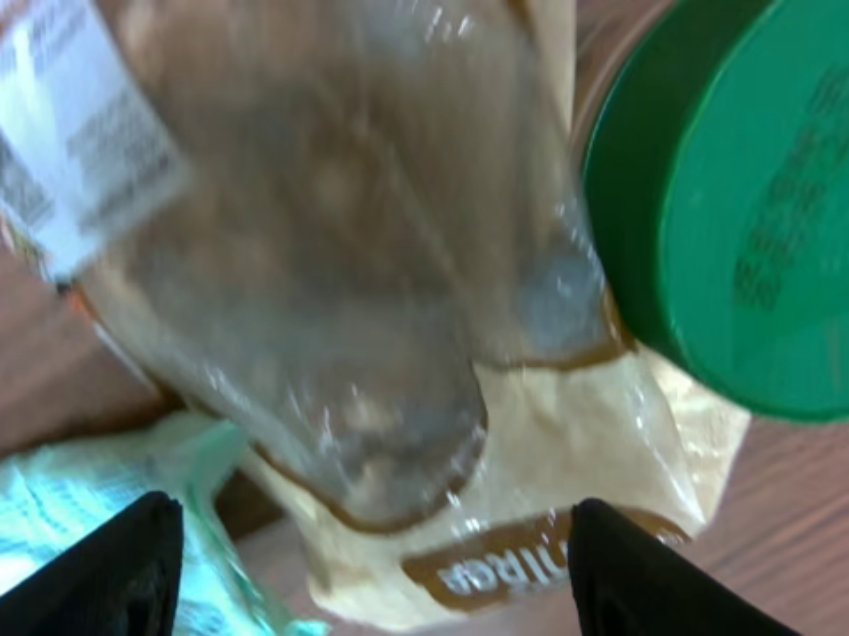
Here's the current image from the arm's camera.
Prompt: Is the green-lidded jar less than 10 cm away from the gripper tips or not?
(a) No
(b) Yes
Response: (b)

